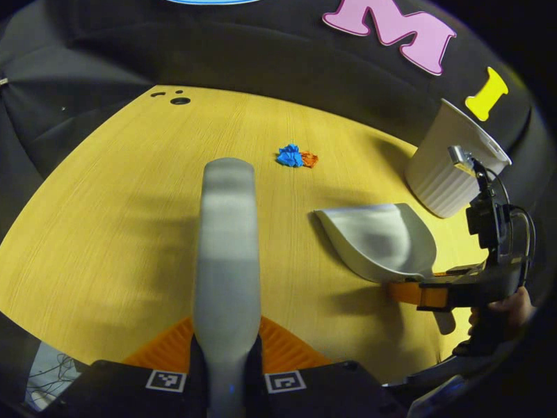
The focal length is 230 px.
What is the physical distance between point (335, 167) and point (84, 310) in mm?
493

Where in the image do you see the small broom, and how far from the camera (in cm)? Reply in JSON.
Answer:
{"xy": [227, 240], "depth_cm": 11.7}

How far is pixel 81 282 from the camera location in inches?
6.74

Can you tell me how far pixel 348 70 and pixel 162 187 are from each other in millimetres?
573

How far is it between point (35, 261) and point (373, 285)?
18.93 inches

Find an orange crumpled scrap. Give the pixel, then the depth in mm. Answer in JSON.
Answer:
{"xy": [309, 160], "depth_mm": 409}

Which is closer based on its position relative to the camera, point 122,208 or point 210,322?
point 210,322

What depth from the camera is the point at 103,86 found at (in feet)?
1.389

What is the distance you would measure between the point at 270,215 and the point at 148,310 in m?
0.215

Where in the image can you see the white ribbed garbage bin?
(446,171)

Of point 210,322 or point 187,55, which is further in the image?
point 187,55

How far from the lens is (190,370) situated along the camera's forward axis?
6.7 centimetres

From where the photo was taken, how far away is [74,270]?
176 millimetres

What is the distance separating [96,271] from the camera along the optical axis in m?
0.188

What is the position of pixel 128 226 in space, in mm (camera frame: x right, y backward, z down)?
(-194, -242, 26)

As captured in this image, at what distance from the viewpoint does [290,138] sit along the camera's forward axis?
1.543ft

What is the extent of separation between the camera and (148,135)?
14.55 inches

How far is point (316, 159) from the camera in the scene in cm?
41.6

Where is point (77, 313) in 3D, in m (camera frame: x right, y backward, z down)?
(-0.218, -0.146, 0.138)

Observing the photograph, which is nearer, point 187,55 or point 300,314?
point 300,314
